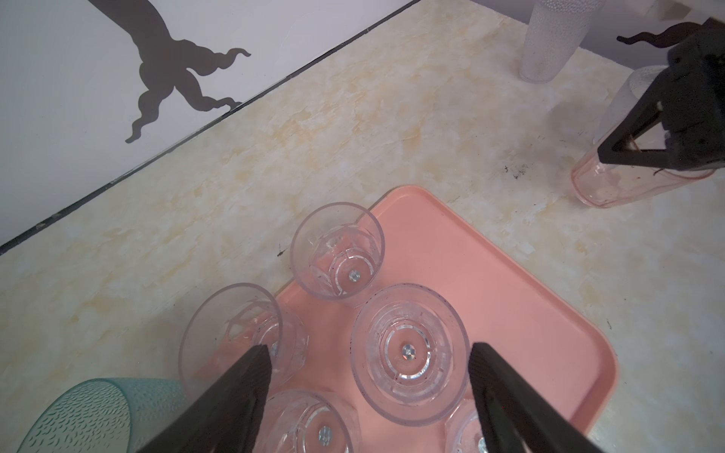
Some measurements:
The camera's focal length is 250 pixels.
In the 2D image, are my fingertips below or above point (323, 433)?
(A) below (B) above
(B) above
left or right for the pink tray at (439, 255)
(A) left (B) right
(B) right
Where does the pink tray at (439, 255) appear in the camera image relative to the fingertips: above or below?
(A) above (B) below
(A) above
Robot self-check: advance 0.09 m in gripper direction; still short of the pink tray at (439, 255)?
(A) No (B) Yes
(B) Yes
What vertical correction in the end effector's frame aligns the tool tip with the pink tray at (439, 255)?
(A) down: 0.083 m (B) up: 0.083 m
(A) down: 0.083 m
